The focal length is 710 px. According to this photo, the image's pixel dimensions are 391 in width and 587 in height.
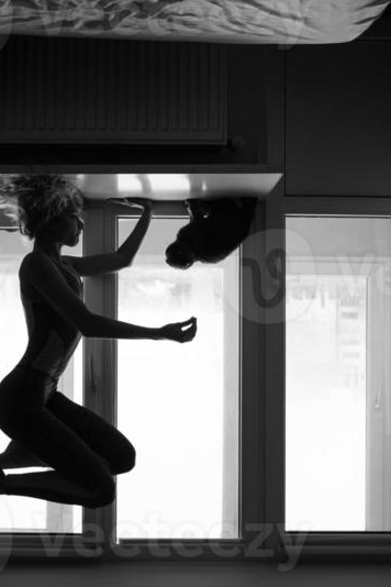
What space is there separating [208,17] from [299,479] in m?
1.47

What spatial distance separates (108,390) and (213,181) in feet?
2.69

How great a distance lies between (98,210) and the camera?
2283 millimetres

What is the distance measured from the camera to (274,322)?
7.43ft

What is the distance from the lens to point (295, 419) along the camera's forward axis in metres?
2.33

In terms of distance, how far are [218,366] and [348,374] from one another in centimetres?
43

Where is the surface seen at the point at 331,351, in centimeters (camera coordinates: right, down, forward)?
(44, 19, 235)

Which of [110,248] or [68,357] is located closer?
[68,357]

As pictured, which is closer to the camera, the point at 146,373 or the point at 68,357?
the point at 68,357

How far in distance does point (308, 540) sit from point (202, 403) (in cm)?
55

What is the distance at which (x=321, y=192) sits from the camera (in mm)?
2270

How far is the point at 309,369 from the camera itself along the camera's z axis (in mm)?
2341

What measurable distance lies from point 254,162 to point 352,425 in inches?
36.9

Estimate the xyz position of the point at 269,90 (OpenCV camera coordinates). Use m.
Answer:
(0.23, -0.64, 2.25)

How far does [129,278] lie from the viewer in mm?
2332

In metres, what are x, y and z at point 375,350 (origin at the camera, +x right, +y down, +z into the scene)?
(0.58, 0.18, 2.35)

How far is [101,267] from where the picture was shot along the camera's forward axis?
5.84 feet

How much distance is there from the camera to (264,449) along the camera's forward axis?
7.43ft

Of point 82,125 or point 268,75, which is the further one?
point 268,75

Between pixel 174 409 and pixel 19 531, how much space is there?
63cm

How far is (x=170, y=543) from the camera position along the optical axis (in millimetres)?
2306
